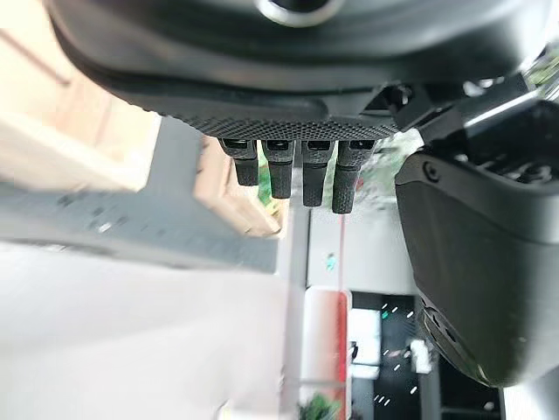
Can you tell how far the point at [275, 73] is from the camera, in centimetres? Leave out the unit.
4.9
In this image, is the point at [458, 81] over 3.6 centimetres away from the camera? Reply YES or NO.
YES.
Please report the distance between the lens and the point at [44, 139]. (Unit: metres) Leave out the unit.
0.201
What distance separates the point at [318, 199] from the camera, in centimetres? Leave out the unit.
18.8
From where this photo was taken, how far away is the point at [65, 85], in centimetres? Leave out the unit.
30.9
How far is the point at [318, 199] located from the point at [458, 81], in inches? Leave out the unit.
5.5
